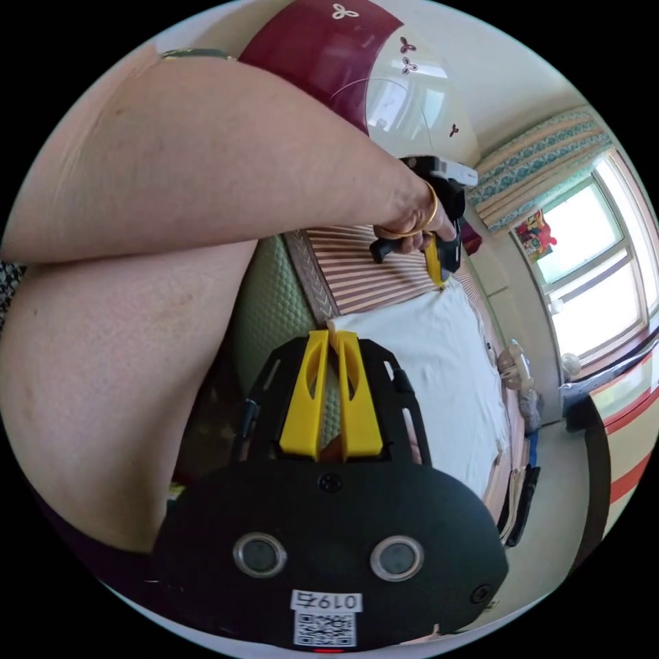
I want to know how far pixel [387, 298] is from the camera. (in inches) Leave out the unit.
12.1
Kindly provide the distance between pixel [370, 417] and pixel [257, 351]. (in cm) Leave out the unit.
18.9
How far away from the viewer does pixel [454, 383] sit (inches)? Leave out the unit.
14.3
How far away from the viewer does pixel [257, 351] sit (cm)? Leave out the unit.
22.5
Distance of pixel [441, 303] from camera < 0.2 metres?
No.
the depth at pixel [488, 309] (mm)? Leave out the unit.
1261
